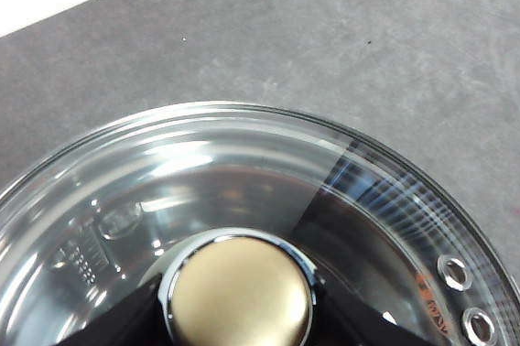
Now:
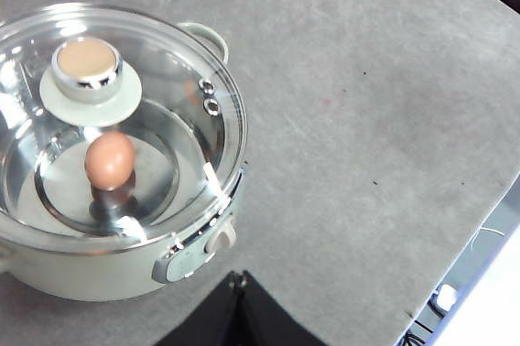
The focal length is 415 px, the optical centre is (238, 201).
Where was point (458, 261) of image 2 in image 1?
out of view
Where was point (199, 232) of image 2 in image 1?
out of view
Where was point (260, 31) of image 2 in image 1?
[399, 114]
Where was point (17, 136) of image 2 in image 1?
hidden
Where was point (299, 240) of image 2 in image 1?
out of view
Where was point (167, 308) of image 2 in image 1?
out of view
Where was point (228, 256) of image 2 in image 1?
out of view
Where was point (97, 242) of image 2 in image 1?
out of view
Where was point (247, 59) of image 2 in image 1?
hidden
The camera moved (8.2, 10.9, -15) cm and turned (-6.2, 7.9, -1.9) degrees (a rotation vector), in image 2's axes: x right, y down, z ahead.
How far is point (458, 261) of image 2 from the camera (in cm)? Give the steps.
Match in image 1: out of view, so can't triangulate
Depth by eye: about 52.4 cm
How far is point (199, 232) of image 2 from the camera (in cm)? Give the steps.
Match in image 1: out of view, so can't triangulate
Depth by eye: about 32.4 cm
